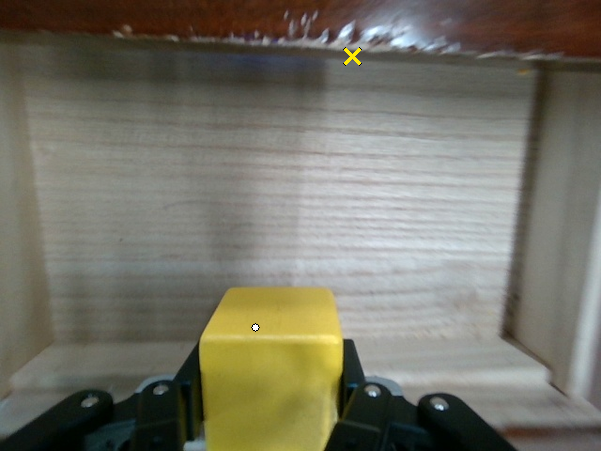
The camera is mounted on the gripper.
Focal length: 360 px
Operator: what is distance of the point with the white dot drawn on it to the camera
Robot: 0.131 m
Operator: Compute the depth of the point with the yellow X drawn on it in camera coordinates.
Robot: 0.139 m
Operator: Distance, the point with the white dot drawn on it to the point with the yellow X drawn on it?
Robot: 0.108 m
